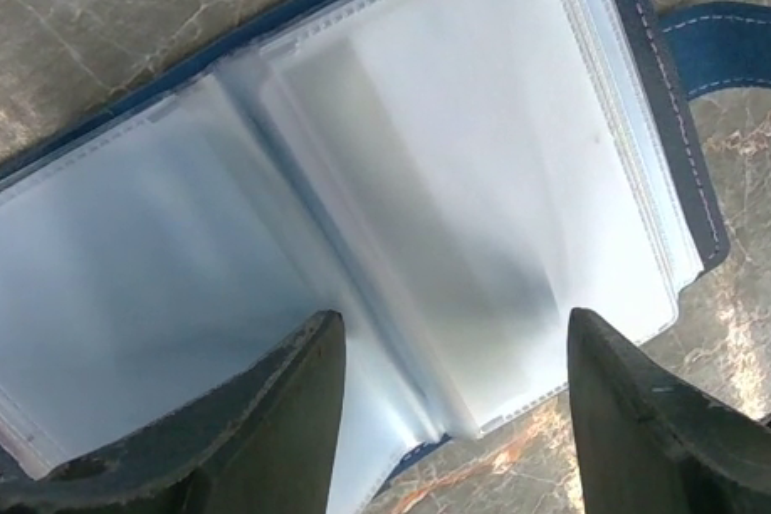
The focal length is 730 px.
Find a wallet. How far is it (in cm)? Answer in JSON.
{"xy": [412, 160], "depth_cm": 13.5}
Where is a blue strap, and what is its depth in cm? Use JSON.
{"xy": [739, 42], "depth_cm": 15.8}
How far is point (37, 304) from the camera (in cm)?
12.2
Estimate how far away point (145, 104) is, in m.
0.123
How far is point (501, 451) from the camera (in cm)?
18.4
